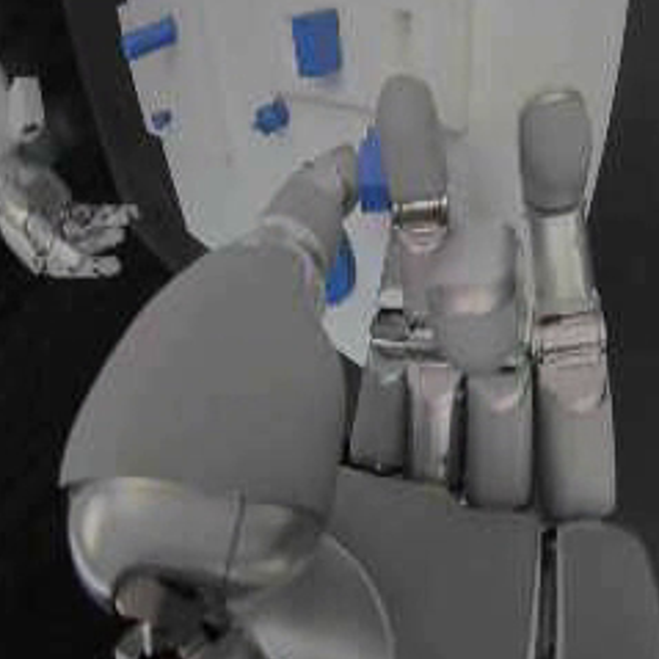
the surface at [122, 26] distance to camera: 26.9 centimetres
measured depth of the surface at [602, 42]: 8.7 centimetres
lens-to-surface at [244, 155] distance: 25.6 centimetres
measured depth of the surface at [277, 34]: 16.8 centimetres
